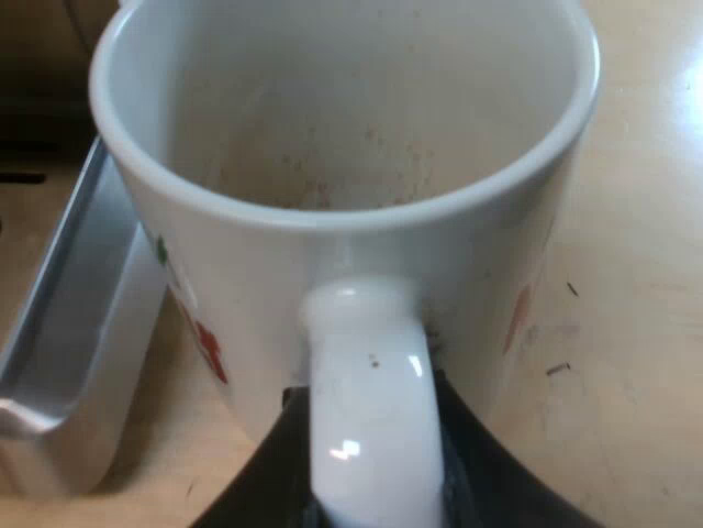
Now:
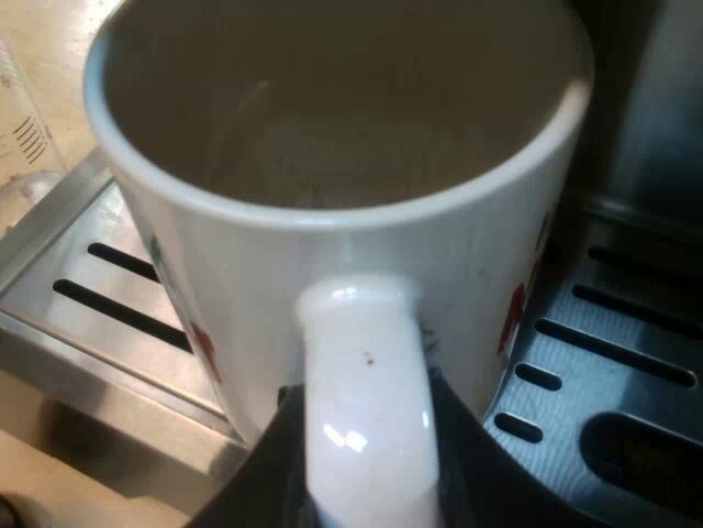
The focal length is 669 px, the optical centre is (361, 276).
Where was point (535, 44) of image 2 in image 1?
out of view
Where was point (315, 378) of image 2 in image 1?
moved
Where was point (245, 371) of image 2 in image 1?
moved
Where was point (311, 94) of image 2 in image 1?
out of view
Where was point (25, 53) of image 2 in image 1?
out of view
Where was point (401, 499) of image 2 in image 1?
moved
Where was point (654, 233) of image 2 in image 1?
out of view
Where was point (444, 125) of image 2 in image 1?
out of view
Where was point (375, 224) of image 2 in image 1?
moved
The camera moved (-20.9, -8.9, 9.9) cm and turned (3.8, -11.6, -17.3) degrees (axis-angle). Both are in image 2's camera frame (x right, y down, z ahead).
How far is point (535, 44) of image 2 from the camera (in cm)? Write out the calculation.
Same point in image 1: out of view, so can't triangulate
Estimated depth ≈ 13.0 cm
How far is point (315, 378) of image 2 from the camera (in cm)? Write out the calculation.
Same point in image 1: it moved, so can't triangulate
Estimated depth ≈ 9.0 cm
